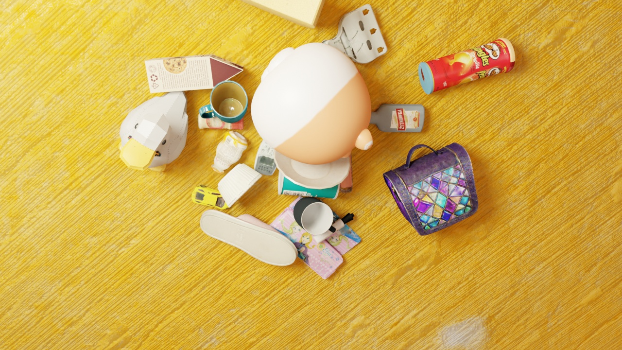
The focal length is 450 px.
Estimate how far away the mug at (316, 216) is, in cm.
115.6
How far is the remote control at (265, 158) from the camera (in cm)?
114.0
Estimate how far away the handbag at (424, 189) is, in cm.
117.4
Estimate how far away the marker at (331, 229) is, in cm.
121.2
